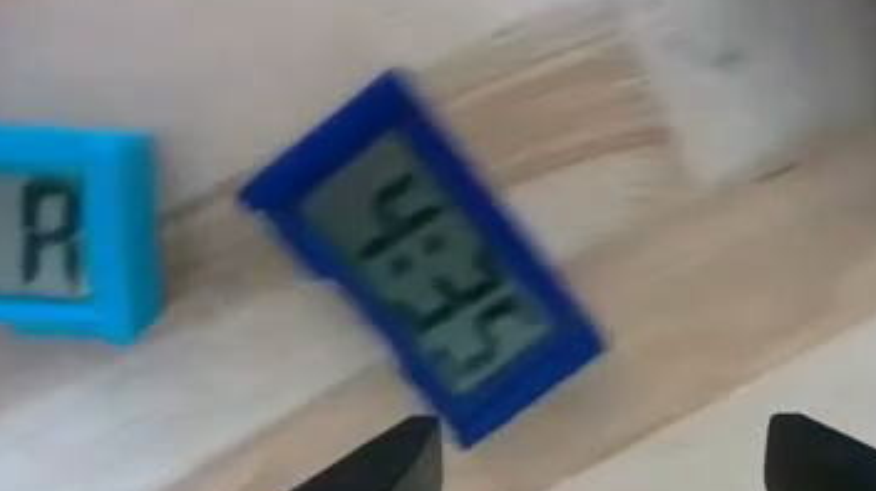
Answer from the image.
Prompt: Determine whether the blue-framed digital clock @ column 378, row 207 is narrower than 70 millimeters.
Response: Yes.

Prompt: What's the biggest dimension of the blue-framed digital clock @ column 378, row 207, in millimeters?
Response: 64 millimeters.

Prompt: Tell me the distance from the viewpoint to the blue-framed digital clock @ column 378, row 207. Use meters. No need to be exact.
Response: 0.14 meters.

